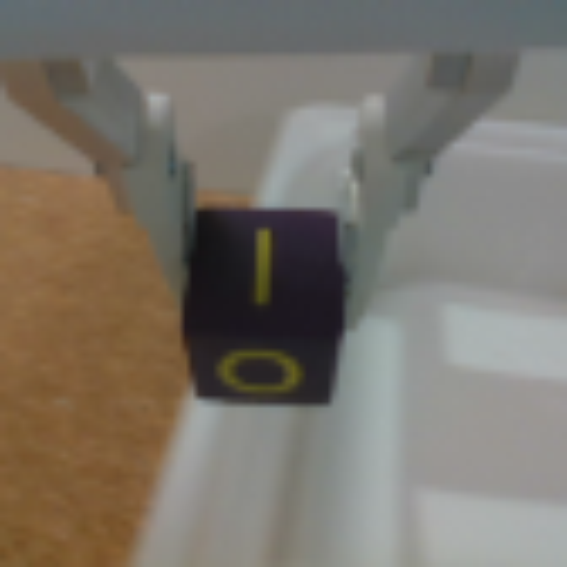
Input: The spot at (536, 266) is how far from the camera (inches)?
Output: 16.0in.
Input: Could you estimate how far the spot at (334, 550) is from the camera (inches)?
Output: 11.7in.
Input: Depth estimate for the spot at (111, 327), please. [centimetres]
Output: 39.4cm.
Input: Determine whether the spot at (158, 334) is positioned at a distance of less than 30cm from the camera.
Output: No.
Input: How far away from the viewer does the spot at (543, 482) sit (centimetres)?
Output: 33.1cm.
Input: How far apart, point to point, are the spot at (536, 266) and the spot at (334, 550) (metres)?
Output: 0.204m.
